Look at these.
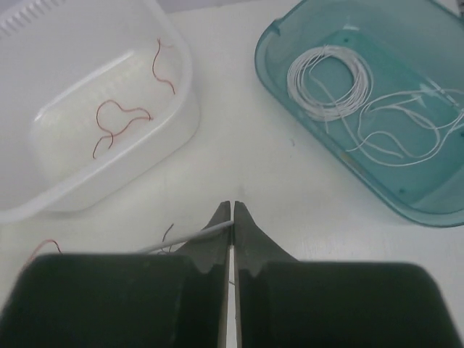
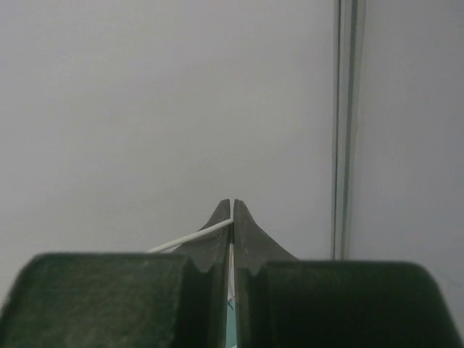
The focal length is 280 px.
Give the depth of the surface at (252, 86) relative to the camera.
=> Its depth is about 44.3 centimetres.
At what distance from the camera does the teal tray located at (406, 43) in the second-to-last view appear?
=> The depth is 44.3 centimetres.
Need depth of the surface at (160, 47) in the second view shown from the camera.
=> 38.9 centimetres, roughly.
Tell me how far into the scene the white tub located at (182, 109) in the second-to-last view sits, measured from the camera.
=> Depth: 34.2 centimetres.
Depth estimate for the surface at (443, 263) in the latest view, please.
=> Around 36.5 centimetres.
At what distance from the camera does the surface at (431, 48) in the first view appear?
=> 42.3 centimetres, roughly.
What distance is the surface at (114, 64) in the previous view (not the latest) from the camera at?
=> The depth is 52.1 centimetres.
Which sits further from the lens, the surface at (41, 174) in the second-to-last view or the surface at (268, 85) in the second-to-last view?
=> The surface at (41, 174) in the second-to-last view is further away.
